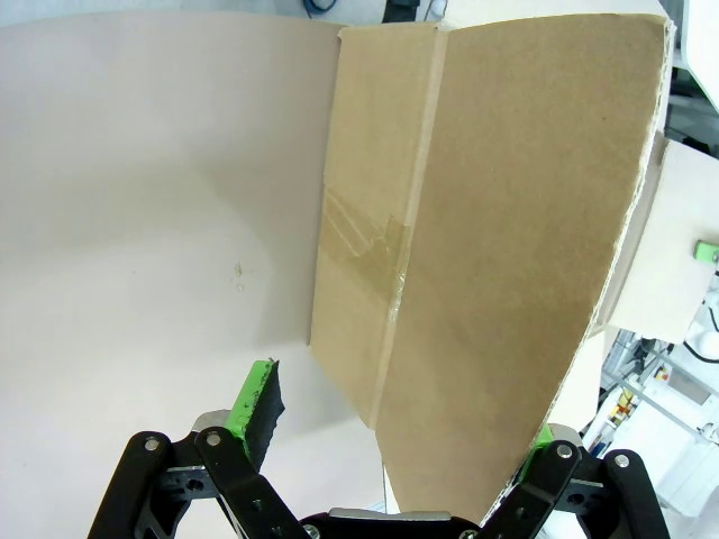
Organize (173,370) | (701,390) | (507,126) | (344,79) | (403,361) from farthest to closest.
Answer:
(701,390) > (173,370) > (344,79) > (403,361) > (507,126)

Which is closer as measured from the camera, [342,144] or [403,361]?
[403,361]

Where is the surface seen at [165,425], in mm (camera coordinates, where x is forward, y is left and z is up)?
(301, 164, -126)

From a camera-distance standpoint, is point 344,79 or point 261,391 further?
point 344,79

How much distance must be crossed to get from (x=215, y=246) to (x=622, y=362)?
191.5 centimetres

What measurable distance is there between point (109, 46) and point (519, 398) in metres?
0.258

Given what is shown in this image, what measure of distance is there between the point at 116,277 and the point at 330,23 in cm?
21.7

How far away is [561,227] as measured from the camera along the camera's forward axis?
102mm

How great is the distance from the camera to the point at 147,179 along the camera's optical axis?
218mm

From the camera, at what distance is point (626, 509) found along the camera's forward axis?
0.069 m

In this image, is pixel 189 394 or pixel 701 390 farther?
pixel 701 390

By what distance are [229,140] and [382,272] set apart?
125mm

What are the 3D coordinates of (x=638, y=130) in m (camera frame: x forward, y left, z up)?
(0.076, -0.066, 0.034)

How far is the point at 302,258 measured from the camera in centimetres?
30.3

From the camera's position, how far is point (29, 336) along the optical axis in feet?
0.688

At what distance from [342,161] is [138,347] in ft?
0.635

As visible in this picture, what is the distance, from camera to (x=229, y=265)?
27.4 centimetres

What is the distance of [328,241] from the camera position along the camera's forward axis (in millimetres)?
286

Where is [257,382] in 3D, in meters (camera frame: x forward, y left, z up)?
(0.123, 0.032, -0.034)

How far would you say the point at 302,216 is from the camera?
0.288 metres

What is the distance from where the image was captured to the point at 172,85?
0.201 meters

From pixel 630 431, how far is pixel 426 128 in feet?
6.751

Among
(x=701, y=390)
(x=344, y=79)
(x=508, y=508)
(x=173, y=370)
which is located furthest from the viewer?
(x=701, y=390)
